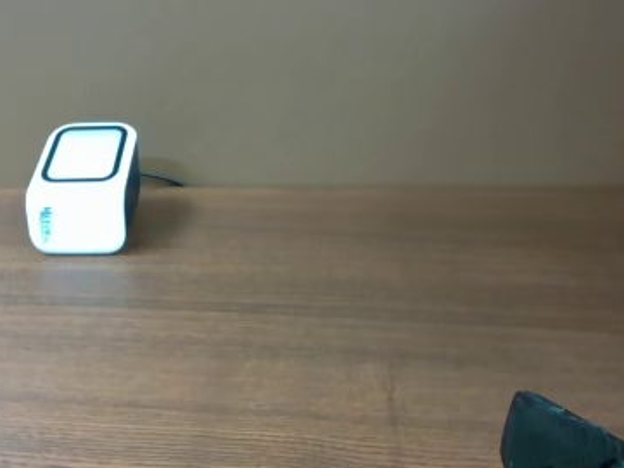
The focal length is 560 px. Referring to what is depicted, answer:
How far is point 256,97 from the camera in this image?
1.931 ft

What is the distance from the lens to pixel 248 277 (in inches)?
18.55

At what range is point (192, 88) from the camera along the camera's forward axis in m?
0.580

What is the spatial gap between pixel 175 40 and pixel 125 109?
0.095m

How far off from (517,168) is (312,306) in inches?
12.92

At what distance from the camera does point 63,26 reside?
53.8 cm

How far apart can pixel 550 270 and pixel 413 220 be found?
13.0cm

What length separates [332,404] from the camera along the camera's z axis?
35.0 centimetres

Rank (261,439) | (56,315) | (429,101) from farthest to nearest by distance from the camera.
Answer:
(429,101), (56,315), (261,439)

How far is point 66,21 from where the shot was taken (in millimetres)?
537

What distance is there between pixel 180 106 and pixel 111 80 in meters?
0.078

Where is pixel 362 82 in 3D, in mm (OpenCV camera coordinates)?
(50, -158, 587)

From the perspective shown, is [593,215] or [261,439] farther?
[593,215]

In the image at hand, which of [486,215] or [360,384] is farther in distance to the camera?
[486,215]

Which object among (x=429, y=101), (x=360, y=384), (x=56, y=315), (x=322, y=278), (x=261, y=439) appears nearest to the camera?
(x=261, y=439)

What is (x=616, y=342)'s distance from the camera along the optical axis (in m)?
0.419

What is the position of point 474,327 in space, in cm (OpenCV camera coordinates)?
(11.5, 6.7, 42.6)

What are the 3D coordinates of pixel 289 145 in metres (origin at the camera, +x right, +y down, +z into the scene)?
(-0.026, -0.097, 0.617)

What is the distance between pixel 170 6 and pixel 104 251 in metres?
0.253

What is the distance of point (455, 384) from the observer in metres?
0.372

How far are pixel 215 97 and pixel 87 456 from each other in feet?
1.286

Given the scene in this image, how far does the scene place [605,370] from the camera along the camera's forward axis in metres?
0.393

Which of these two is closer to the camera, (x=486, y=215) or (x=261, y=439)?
(x=261, y=439)
